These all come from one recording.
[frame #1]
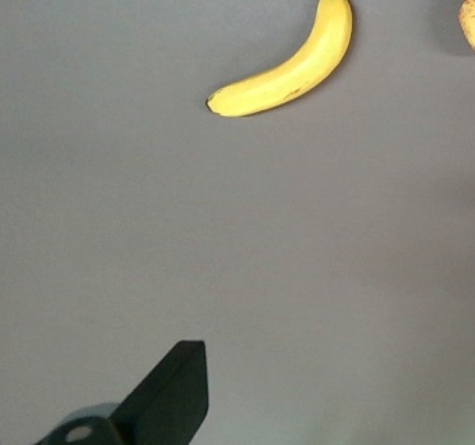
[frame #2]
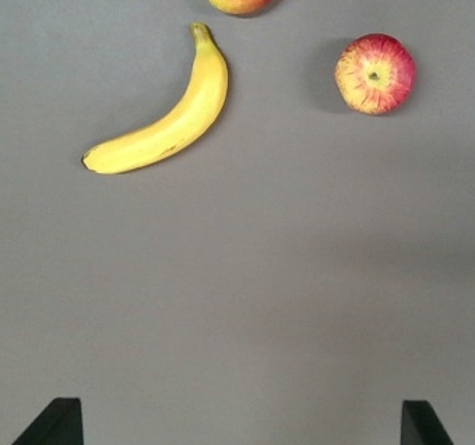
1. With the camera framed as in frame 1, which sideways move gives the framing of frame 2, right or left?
right
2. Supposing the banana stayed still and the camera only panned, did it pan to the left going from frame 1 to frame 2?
no
